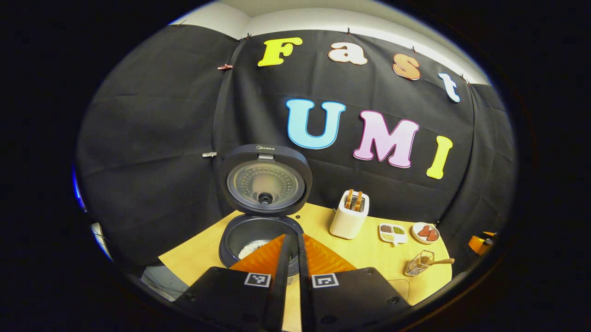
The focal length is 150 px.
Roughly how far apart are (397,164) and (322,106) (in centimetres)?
56.5

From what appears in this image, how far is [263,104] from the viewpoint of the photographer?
2.820 feet

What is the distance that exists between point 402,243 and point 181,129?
1.346 m

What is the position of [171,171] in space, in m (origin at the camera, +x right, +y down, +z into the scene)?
(-0.725, 0.019, 0.617)

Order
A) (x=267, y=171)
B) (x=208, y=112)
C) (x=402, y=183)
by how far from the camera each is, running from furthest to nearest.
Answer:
(x=208, y=112), (x=402, y=183), (x=267, y=171)

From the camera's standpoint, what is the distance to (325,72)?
27.37 inches

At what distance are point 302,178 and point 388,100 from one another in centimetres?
71.5

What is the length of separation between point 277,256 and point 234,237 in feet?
1.085

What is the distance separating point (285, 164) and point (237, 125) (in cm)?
79.1

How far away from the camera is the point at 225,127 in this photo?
0.921m

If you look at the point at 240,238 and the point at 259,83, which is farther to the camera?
the point at 259,83

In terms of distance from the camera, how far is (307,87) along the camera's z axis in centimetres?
75.5

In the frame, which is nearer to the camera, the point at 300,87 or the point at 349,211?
the point at 349,211

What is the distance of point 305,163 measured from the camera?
0.333 meters

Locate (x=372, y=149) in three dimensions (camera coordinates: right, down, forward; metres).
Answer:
(0.400, -0.119, 0.745)

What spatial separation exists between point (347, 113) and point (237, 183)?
68.1cm

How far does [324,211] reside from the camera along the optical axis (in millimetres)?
787

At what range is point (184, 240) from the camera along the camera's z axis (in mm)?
668

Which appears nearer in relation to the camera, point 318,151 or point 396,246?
point 396,246

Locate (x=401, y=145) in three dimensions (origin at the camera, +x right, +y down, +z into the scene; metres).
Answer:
(0.569, -0.146, 0.677)

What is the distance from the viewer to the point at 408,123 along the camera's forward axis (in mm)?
623

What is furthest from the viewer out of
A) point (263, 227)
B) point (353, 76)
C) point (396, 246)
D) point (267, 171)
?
point (353, 76)

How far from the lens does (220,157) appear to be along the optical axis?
95.0 cm
